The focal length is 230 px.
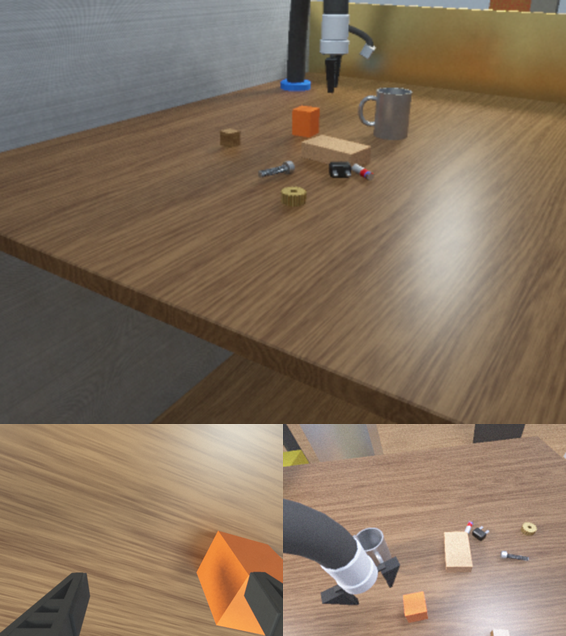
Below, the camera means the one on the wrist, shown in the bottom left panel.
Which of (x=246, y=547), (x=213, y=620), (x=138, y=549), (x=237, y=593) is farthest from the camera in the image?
(x=213, y=620)

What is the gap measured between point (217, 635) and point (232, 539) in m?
0.121

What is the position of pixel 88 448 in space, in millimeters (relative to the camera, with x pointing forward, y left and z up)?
(150, 35, 53)

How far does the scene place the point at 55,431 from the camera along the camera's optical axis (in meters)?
0.144

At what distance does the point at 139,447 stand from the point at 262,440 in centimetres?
8.0

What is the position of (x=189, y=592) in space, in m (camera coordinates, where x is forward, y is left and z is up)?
(0.209, -0.044, -0.057)

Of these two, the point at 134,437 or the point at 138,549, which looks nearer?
the point at 134,437

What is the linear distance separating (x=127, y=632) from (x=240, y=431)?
0.666 ft

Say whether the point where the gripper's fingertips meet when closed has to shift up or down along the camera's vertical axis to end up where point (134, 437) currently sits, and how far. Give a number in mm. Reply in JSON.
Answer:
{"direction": "up", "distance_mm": 82}

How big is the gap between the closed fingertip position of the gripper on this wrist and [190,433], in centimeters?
10.1

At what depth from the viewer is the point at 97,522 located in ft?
0.572

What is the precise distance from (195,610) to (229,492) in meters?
0.117

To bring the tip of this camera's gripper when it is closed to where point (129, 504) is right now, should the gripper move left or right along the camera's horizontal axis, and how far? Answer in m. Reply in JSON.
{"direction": "left", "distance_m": 0.020}

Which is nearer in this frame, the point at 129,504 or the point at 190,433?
the point at 190,433

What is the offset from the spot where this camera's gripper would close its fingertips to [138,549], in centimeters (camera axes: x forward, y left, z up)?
(9.2, 1.3, 0.6)

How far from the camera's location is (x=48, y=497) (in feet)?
0.539

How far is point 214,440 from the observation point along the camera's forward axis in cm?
14.9

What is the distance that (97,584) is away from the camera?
0.664ft

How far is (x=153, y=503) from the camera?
0.551ft

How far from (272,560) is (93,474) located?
138 mm

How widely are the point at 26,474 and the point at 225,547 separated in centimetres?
14.8

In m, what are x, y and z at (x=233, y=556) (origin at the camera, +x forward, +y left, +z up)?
(0.150, -0.061, -0.017)

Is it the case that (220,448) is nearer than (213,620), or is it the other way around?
(220,448)

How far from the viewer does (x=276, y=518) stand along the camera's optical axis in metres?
0.176

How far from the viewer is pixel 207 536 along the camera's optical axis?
18.2 centimetres

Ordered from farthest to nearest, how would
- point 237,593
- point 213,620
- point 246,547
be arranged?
point 213,620, point 246,547, point 237,593

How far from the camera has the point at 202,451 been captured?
152 mm
